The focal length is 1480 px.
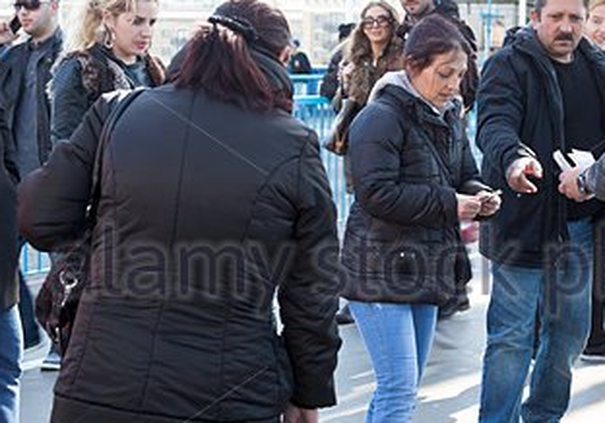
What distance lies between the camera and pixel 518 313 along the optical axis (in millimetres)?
5831

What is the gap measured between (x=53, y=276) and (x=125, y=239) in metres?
0.96

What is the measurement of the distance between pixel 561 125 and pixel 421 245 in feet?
3.72

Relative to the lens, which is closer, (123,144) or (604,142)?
(123,144)

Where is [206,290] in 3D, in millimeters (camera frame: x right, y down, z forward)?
(-218, 179, 3391)

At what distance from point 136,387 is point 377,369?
2.00 metres

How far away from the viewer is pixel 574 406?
7.12 meters

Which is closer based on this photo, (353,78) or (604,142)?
(604,142)

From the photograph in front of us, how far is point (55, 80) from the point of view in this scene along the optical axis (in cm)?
642

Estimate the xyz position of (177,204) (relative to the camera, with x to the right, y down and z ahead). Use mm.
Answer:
(-279, -15, 3363)

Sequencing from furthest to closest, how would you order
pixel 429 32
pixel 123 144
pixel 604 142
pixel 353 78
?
1. pixel 353 78
2. pixel 604 142
3. pixel 429 32
4. pixel 123 144

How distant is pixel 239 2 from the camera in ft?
12.0

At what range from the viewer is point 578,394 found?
24.2 feet

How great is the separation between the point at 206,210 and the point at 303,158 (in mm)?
268

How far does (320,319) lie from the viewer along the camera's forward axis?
11.7ft

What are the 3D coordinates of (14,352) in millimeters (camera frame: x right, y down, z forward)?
(-1039, 510, 5438)

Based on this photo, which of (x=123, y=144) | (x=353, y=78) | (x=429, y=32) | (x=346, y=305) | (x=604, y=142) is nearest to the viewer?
(x=123, y=144)

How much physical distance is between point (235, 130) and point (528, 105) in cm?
280

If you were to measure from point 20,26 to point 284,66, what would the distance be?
4972 millimetres

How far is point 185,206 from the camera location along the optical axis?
336 centimetres

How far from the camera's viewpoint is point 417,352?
5.31 m

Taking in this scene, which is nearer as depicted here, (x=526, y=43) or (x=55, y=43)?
(x=526, y=43)

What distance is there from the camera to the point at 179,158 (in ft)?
11.0
